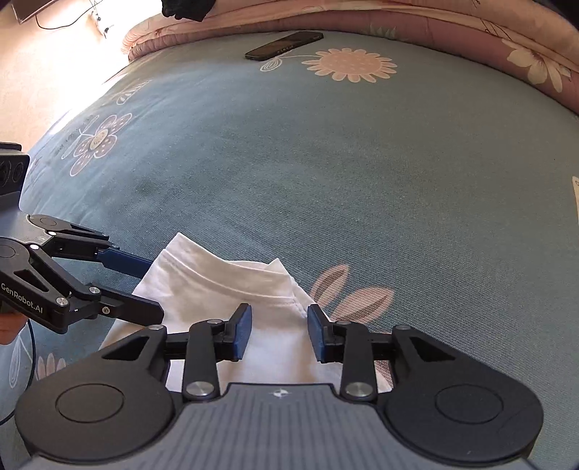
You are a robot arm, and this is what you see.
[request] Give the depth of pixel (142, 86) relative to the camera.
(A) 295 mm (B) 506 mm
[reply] B
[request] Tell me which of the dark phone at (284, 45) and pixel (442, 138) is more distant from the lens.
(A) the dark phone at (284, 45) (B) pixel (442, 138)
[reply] A
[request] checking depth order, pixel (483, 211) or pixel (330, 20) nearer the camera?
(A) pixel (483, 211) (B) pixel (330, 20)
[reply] A
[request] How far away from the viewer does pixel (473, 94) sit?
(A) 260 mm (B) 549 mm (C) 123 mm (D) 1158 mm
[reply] A
